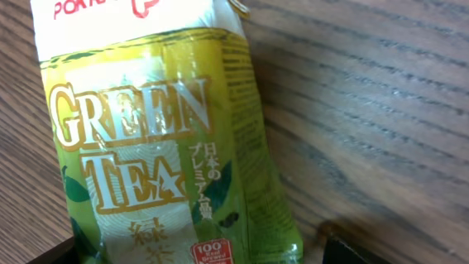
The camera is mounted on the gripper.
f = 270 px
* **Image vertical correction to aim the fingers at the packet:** up
